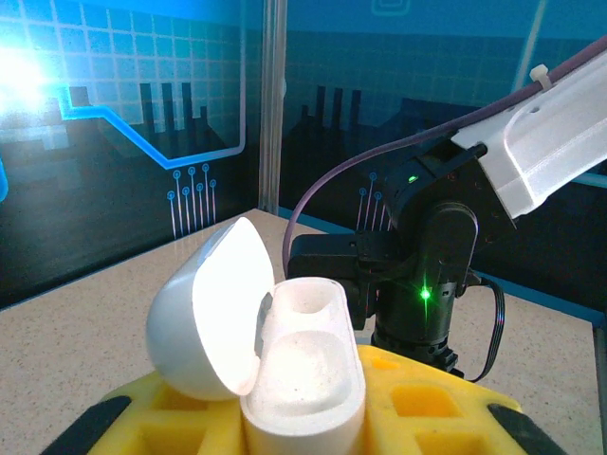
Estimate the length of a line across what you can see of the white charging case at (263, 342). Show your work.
Real size ≈ 3.8 cm
Opposite edges: (178, 270), (362, 426)
Size in the image = √((362 − 178)² + (426 − 270)²) = 241 px
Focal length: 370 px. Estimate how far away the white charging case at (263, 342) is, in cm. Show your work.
Distance from the camera = focal length × real size ÷ size in the image = 370 × 3.8 ÷ 241 = 5.8 cm
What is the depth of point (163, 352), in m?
0.052
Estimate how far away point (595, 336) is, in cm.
56.0
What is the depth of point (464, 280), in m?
0.239
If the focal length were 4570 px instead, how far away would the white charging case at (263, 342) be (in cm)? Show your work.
Distance from the camera = focal length × real size ÷ size in the image = 4570 × 3.8 ÷ 241 = 72.1 cm
